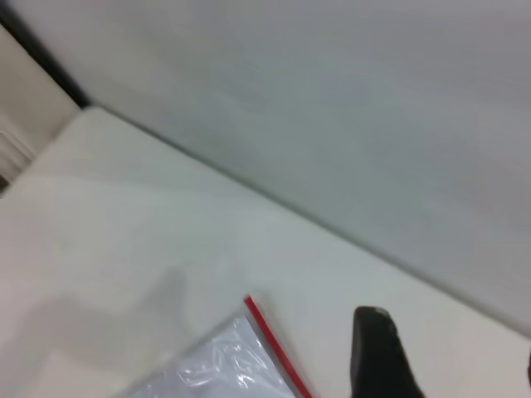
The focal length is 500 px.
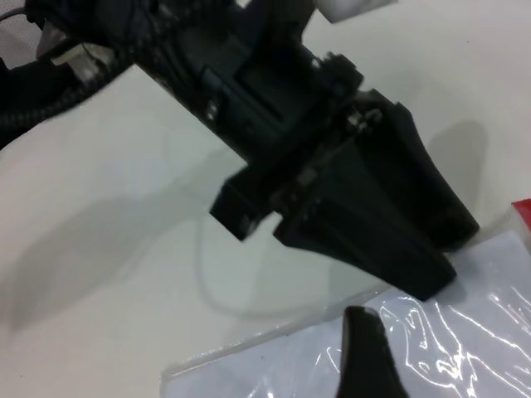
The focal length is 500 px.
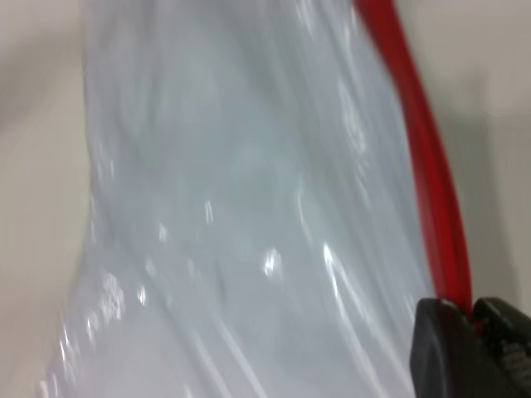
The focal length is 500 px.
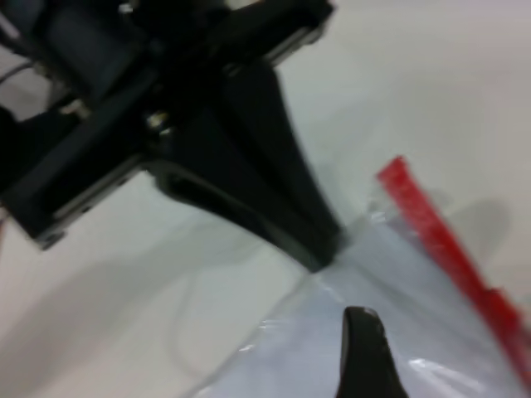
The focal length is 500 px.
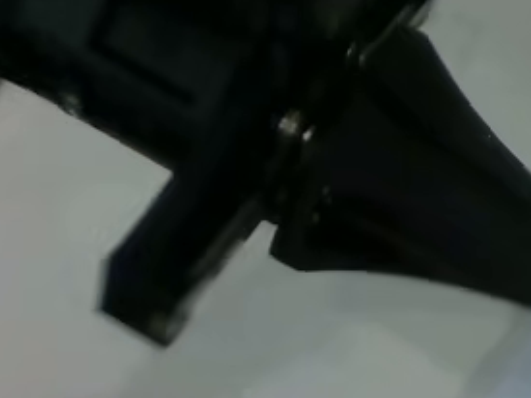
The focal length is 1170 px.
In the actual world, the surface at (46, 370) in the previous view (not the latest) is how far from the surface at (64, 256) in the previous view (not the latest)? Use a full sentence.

A straight line from the surface at (46, 370) in the previous view (not the latest) to the surface at (64, 256) in the previous view (not the latest) would be 5.7 inches long.

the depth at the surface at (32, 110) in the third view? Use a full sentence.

Along the camera's viewing axis, the surface at (32, 110) in the third view is 16.3 inches out.

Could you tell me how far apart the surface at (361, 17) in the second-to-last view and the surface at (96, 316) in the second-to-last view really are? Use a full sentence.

Measured in 3D, the distance from the surface at (361, 17) in the second-to-last view to the surface at (96, 316) in the second-to-last view is 15.3 inches.

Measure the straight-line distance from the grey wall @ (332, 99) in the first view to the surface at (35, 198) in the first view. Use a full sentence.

The distance separating the grey wall @ (332, 99) in the first view and the surface at (35, 198) in the first view is roughly 24.6 inches.

